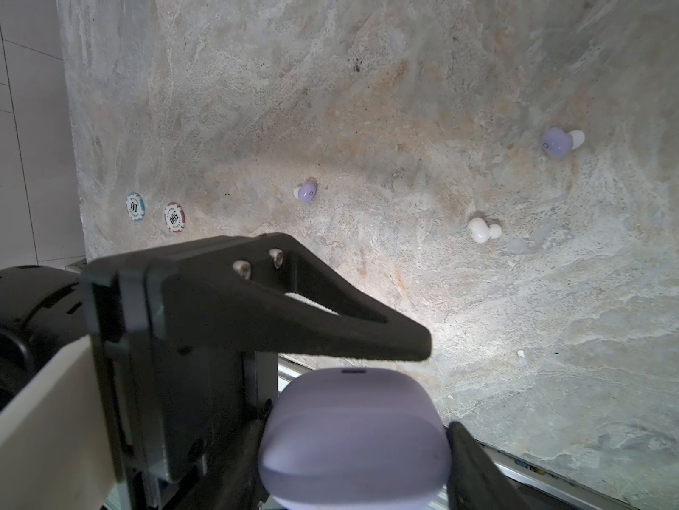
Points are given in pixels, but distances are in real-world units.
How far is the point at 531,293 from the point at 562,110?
5.48 inches

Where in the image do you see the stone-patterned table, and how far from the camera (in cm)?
(396,88), 27.5 cm

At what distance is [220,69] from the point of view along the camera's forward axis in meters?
0.361

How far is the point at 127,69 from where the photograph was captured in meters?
0.432

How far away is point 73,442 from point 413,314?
0.266 metres

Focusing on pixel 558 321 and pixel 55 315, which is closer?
pixel 55 315

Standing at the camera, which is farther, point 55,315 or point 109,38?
point 109,38

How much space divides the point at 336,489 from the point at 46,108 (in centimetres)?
74.9

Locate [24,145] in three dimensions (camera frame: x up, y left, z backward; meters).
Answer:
(0.174, 0.537, -0.520)

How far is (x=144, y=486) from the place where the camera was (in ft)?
0.337

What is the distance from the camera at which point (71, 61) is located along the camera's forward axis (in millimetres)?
484

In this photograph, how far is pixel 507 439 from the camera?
270 mm

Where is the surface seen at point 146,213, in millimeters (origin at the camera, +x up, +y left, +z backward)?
(59, 302, -463)

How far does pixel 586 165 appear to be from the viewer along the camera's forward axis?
0.723 ft

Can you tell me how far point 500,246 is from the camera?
253mm

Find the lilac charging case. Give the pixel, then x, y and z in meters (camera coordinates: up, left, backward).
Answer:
(353, 398), at (-0.041, -0.004, -0.084)

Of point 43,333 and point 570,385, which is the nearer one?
point 43,333

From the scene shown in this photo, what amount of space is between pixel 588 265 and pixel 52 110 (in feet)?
2.677

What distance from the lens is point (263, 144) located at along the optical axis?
0.350 metres
